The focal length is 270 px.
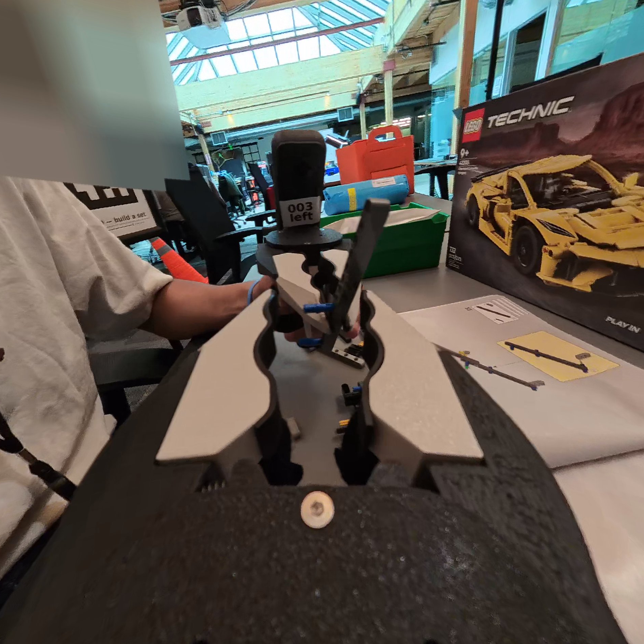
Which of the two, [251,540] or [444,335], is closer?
[251,540]

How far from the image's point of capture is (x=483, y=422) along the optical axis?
6.9cm

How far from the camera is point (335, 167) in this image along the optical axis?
4.380 meters

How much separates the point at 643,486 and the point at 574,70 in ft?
4.862

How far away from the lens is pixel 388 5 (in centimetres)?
496.5

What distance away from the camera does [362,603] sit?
1.56 inches

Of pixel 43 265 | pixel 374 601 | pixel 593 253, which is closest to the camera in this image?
pixel 374 601

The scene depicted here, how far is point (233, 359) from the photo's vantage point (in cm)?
8.9

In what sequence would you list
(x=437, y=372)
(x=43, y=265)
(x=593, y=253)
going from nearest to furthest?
(x=437, y=372)
(x=43, y=265)
(x=593, y=253)

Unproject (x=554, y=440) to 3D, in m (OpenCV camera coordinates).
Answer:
(0.172, 0.087, 0.202)

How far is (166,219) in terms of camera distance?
299.0 centimetres

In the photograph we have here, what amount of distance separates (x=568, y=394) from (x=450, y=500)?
0.274 metres

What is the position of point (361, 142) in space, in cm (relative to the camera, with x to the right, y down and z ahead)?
(18.6, -83.5, 126.9)

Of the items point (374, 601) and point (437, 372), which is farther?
point (437, 372)

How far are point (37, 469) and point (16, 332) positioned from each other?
12.2 centimetres

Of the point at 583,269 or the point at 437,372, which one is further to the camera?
the point at 583,269

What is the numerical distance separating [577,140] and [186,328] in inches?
21.24

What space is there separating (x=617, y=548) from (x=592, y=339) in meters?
0.239

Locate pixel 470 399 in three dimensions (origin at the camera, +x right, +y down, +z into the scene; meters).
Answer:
(0.041, 0.021, 0.075)

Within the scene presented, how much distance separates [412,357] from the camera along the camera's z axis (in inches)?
3.54

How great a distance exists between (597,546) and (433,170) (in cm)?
169.9

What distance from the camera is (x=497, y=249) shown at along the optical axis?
0.426 meters

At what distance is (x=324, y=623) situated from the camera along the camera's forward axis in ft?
0.125
